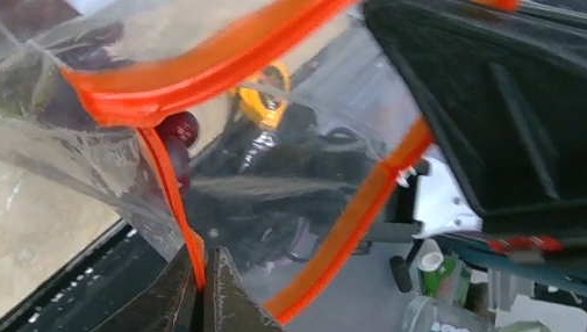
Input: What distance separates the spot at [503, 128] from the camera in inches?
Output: 5.8
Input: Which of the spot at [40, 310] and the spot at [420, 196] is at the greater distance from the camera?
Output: spot at [420, 196]
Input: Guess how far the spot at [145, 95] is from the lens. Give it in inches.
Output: 4.6
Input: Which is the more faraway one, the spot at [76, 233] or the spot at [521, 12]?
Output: spot at [76, 233]
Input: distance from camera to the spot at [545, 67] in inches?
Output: 5.3
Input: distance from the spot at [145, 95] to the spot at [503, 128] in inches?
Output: 3.9
